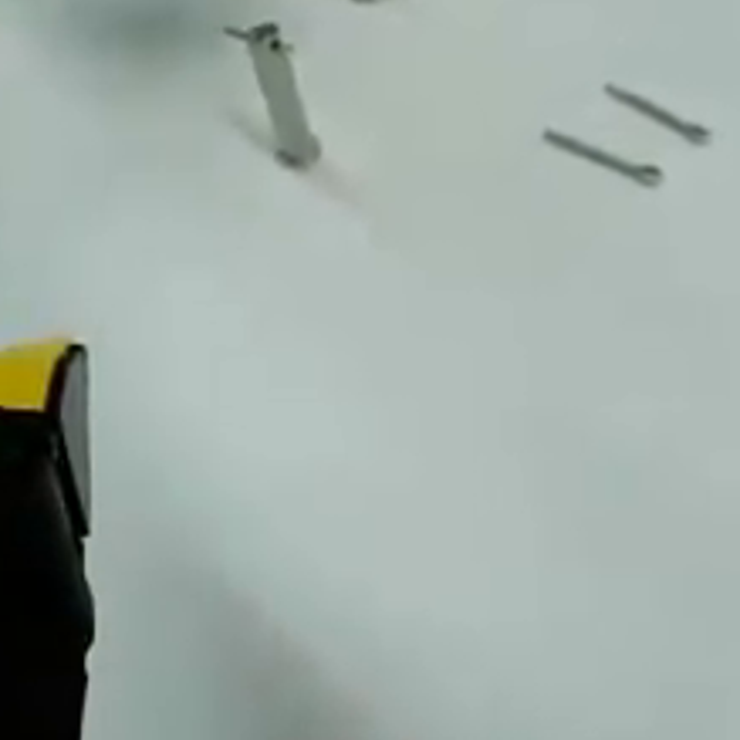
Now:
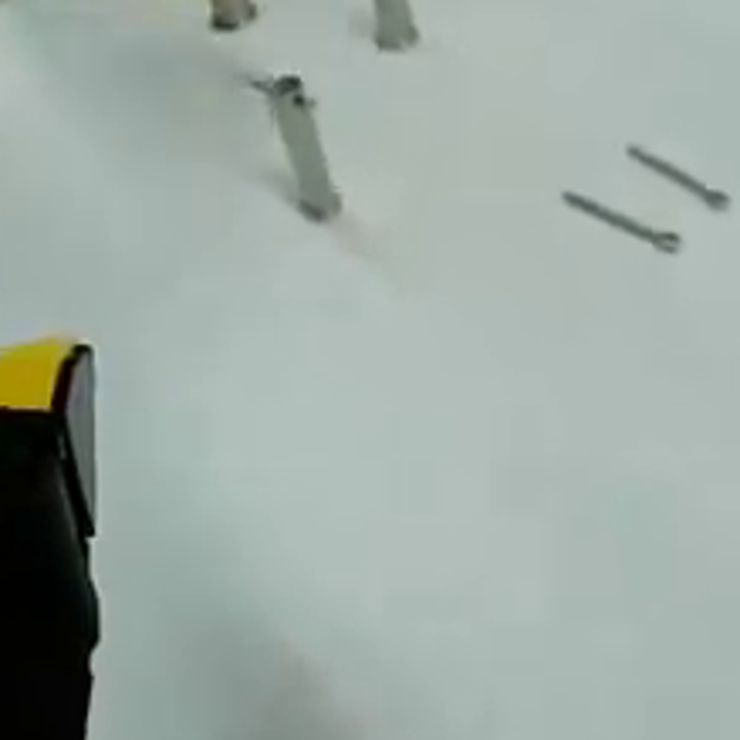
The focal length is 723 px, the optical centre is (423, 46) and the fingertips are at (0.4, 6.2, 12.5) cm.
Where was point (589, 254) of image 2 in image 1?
[568, 193]
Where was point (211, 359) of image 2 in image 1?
[195, 312]
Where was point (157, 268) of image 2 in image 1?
[139, 223]
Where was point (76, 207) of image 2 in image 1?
[58, 168]
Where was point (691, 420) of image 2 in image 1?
[676, 357]
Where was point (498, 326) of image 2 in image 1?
[480, 265]
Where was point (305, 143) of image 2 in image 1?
[283, 90]
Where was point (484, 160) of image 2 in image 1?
[462, 104]
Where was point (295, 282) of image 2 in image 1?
[275, 234]
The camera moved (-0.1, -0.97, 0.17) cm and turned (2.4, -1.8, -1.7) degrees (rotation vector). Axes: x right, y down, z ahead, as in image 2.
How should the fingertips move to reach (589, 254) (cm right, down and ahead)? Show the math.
In image 1: (568, 193)
Lens distortion: too large to triangulate
Estimated depth ≈ 25.7 cm
Right of the camera ≈ 6.2 cm
Down from the camera ≈ 7.8 cm
Offset = (right, down, depth) − fingertips = (6.2, 7.8, 25.7) − (0.4, 6.2, 12.5) = (5.8, 1.6, 13.2) cm
Would the fingertips close on that exact spot? no
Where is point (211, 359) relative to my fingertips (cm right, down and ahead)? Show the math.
In image 1: (195, 312)
Lens distortion: too large to triangulate
Estimated depth ≈ 23.3 cm
Right of the camera ≈ -7.6 cm
Down from the camera ≈ 11.2 cm
Offset = (right, down, depth) − fingertips = (-7.6, 11.2, 23.3) − (0.4, 6.2, 12.5) = (-8.0, 5.0, 10.8) cm
Would the fingertips close on that exact spot? no
